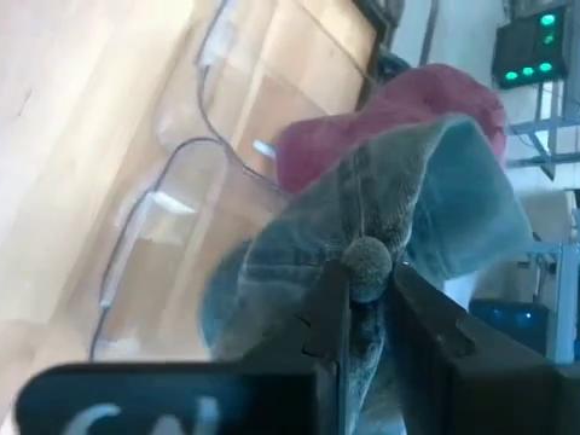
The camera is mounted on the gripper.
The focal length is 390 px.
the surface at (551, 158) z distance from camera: 3429 mm
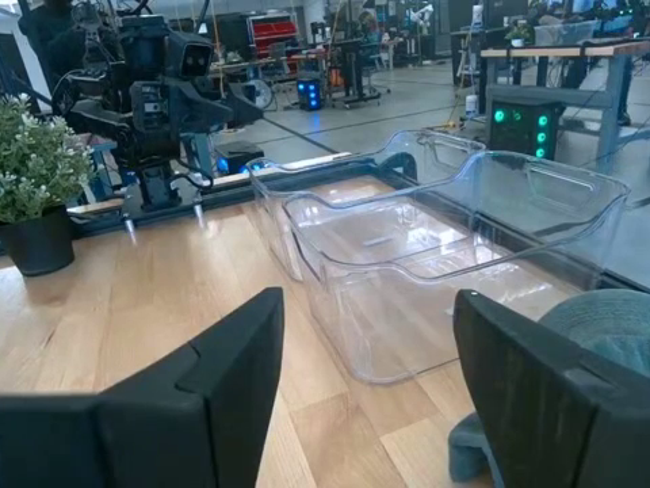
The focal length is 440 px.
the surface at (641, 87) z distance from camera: 3389 mm
